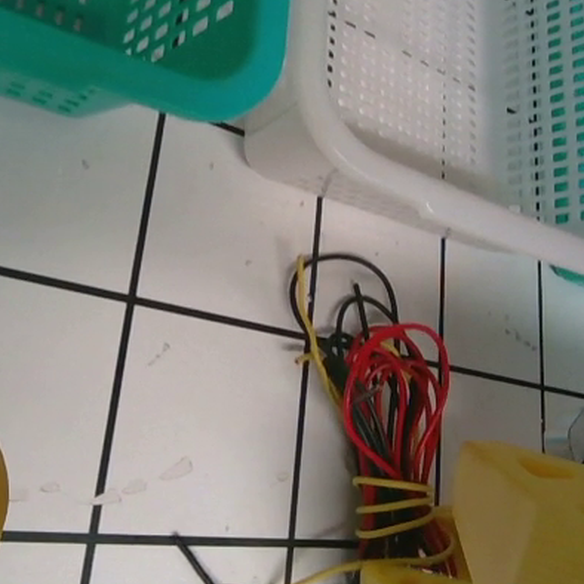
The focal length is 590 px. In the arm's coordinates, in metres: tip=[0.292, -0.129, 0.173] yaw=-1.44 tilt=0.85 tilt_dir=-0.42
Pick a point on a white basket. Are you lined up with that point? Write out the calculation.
White basket: pixel (445, 105)
Where the gripper would land if lowered straight down: (11, 423)
Gap right in the picture ≈ 0.261 m
Gap up in the picture ≈ 0.199 m
Picture right, in the arm's axes = (cos(yaw), sin(yaw)) = (cos(-1.44), sin(-1.44)) = (0.130, -0.991)
Picture up, in the arm's axes = (-sin(yaw), cos(yaw)) = (0.991, 0.130)
Move = gap right × picture right + gap up × picture up = 0.261 × (0.130, -0.991) + 0.199 × (0.991, 0.130) = (0.231, -0.233) m
Target = tip + move = (0.292, -0.129) + (0.231, -0.233) = (0.523, -0.362) m
Length of the move = √(0.231² + (-0.233)²) = 0.328 m
Lined up (within 0.02 m)? 0.328 ≥ 0.02, so no
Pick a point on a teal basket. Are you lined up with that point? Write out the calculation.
Teal basket: pixel (71, 5)
Where the gripper would land if lowered straight down: (11, 423)
Gap right in the picture ≈ 0.011 m
Gap up in the picture ≈ 0.188 m
Picture right, in the arm's axes = (cos(yaw), sin(yaw)) = (cos(-1.44), sin(-1.44)) = (0.130, -0.991)
Picture up, in the arm's axes = (-sin(yaw), cos(yaw)) = (0.991, 0.130)
Move = gap right × picture right + gap up × picture up = 0.011 × (0.130, -0.991) + 0.188 × (0.991, 0.130) = (0.188, 0.014) m
Target = tip + move = (0.292, -0.129) + (0.188, 0.014) = (0.480, -0.115) m
Length of the move = √(0.188² + 0.014²) = 0.189 m
Lined up (within 0.02 m)? 0.189 ≥ 0.02, so no
